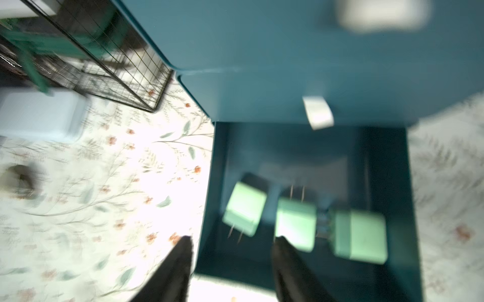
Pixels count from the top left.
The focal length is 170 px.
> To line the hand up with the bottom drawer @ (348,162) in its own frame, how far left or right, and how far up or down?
right: 14.0 cm and down: 2.2 cm
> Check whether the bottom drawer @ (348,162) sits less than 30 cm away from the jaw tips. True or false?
true
